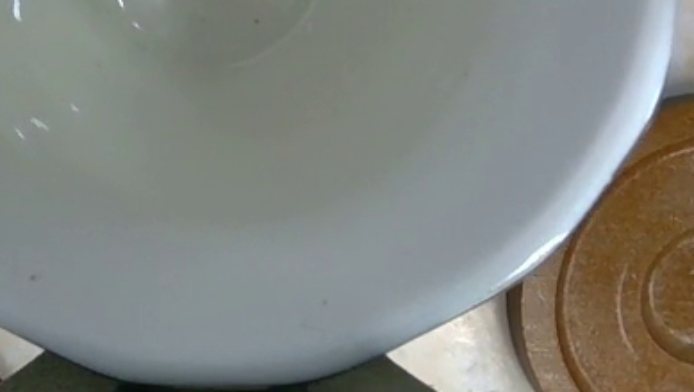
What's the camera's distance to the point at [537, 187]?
approximately 9.3 cm

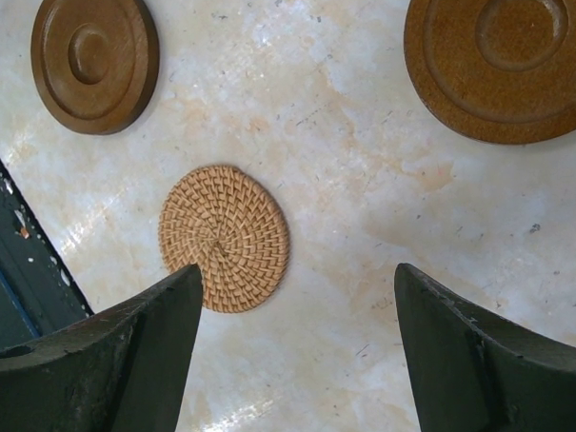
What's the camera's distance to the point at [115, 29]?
approximately 28.2 cm

